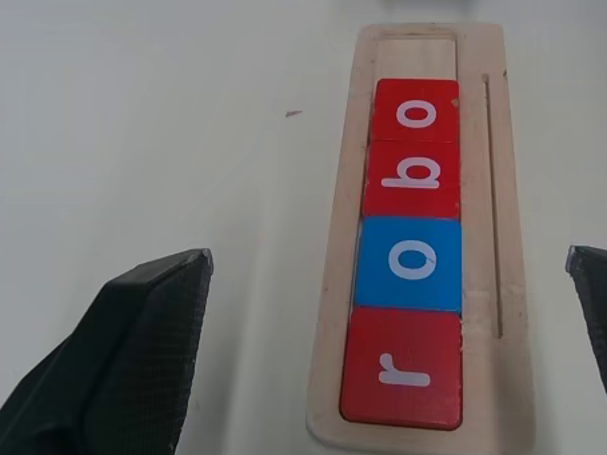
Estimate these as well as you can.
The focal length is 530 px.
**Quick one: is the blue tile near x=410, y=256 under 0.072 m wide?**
yes

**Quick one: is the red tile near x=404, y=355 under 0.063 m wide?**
yes

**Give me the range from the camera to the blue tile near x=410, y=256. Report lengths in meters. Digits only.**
0.159

